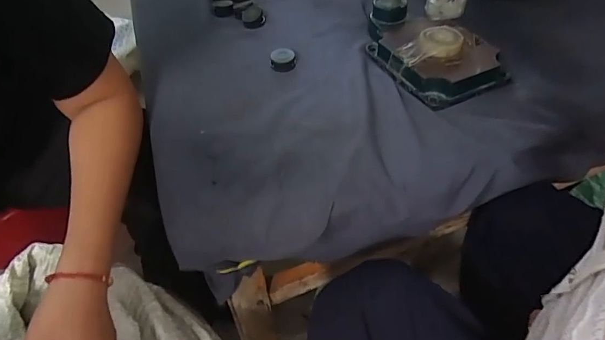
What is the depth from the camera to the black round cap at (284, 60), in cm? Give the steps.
Edge pixels: (269, 60), (295, 60)
True span across the view ≈ 3.4 cm
Span in pixels = 295 - 269 = 26 px
Focal length ≈ 410 px
Distance = focal length × true span / span in pixels = 410 × 3.4 / 26 = 53.6 cm
